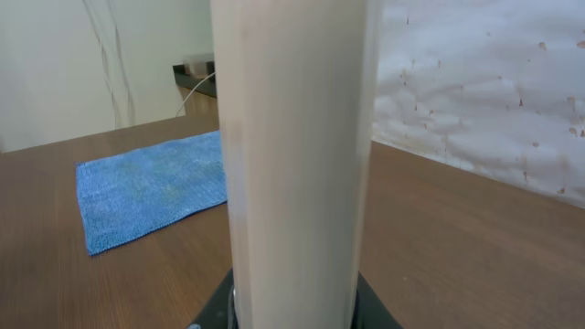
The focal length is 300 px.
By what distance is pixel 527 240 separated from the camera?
1.031ft

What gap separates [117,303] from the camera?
0.27m

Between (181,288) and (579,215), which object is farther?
(579,215)

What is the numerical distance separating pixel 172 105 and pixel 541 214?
1.54m

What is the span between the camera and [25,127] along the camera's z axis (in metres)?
1.17

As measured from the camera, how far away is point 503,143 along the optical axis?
41.2 centimetres

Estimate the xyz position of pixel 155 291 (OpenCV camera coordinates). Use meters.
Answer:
(-0.126, 0.117, 0.279)

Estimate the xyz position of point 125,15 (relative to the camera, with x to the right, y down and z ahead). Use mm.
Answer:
(-714, -658, 1287)

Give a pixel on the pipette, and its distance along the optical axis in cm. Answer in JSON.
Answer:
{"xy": [297, 164], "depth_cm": 5.0}

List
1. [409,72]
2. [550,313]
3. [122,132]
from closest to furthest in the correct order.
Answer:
1. [550,313]
2. [409,72]
3. [122,132]

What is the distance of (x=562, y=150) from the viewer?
36.4 centimetres

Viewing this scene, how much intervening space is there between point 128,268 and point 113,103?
4.214 ft

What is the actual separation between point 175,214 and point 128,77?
4.057 feet

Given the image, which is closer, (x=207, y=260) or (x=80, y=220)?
(x=207, y=260)

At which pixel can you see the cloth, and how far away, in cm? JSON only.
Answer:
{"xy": [150, 186], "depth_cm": 45.7}

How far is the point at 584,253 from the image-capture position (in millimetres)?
294

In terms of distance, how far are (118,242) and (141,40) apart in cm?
130.3

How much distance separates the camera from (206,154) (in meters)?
0.56

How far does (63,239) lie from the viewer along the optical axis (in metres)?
0.35
